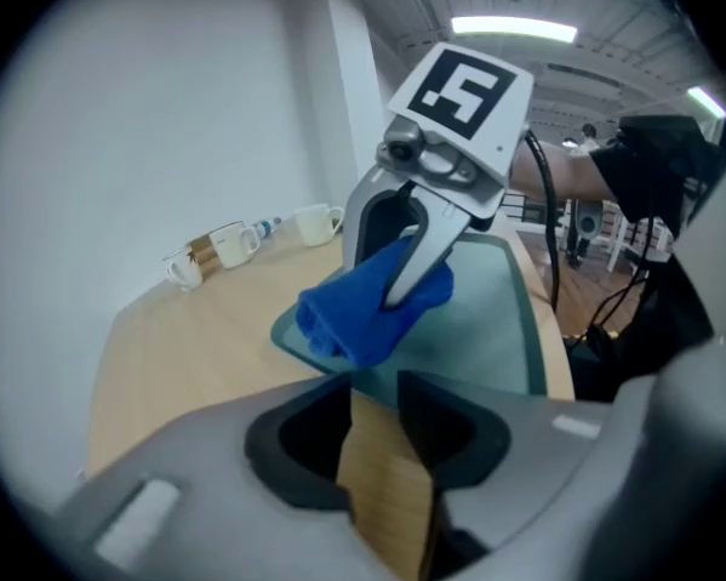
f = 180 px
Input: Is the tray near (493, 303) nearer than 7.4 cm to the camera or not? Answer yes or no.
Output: No.
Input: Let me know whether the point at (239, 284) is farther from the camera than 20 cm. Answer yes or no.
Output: Yes.
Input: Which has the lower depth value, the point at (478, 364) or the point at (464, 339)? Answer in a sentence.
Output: Weighing the point at (478, 364) against the point at (464, 339) for camera distance, the nearer is the point at (478, 364).
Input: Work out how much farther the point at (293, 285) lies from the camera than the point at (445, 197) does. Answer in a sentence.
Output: The depth of the point at (293, 285) exceeds that of the point at (445, 197) by 16.3 cm.
